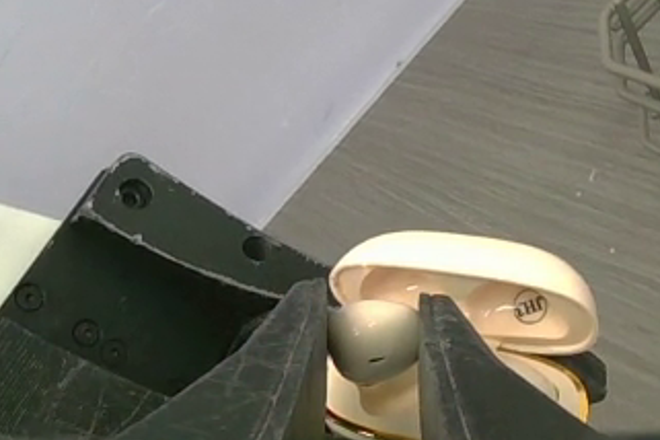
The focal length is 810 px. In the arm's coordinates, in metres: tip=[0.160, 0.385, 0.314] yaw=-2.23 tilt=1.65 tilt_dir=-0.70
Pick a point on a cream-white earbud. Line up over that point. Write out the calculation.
Cream-white earbud: pixel (377, 336)
Spot straight below the gripper: (370, 316)
Offset right in the image ≈ 0.002 m
Offset up in the image ≈ -0.006 m
Image right, in the arm's axes = (cos(yaw), sin(yaw)) = (cos(-2.23), sin(-2.23)) = (-0.612, -0.790)
Image up, in the arm's axes = (-sin(yaw), cos(yaw)) = (0.790, -0.612)
Move = offset right × image right + offset up × image up = 0.002 × (-0.612, -0.790) + (-0.006) × (0.790, -0.612) = (-0.006, 0.002) m
New position = tip + move = (0.160, 0.385) + (-0.006, 0.002) = (0.154, 0.387) m
Distance to move = √((-0.006)² + 0.002²) = 0.006 m
Already lined up (within 0.02 m)? 0.006 < 0.02, so yes
